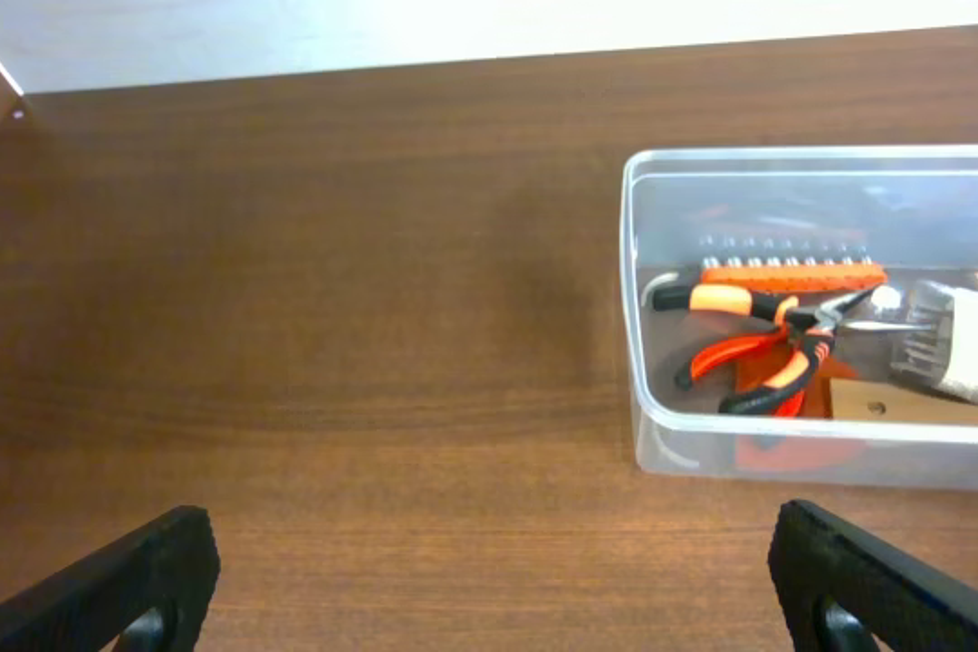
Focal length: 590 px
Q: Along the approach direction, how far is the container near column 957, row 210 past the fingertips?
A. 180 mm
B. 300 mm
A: B
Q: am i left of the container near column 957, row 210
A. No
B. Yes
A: B
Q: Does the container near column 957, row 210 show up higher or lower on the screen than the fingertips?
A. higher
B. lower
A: A
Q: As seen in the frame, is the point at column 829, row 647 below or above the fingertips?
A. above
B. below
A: B
